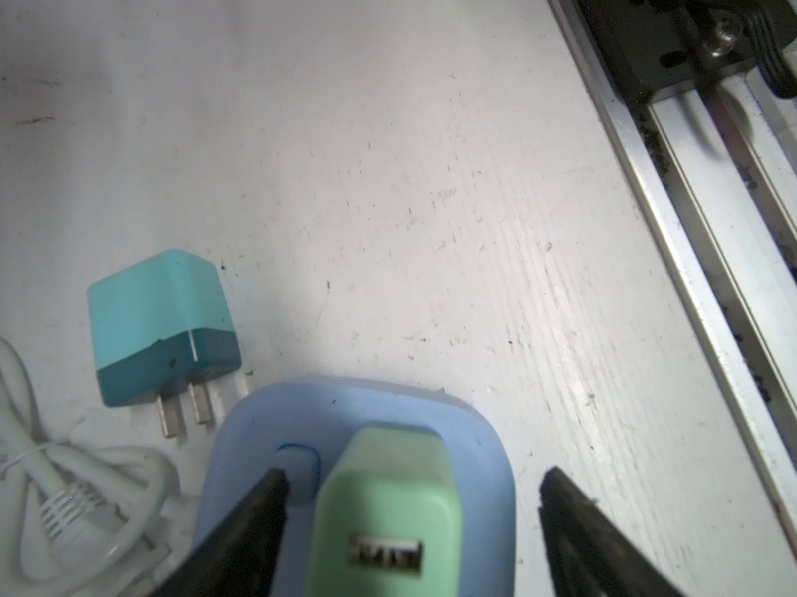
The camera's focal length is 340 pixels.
Prompt: Going sideways, which direction moves the gripper away from the teal plug at (163, 330): right or left?
A) right
B) left
Response: A

Prompt: Going by the photo, to move the green plug at (389, 517) to where the teal plug at (163, 330) is, would you go right or left?
A) right
B) left
Response: B

Prompt: Quick one: is the green plug at (389, 517) farther from the lens than the teal plug at (163, 330), or closer?
A) farther
B) closer
Response: B

Prompt: Should the gripper move down or up in the image to stay away from the teal plug at (163, 330)?
A) down
B) up
Response: A

Prompt: The teal plug at (163, 330) remains still. In the picture, must the green plug at (389, 517) travel down or up to get to it?
A) down
B) up
Response: B

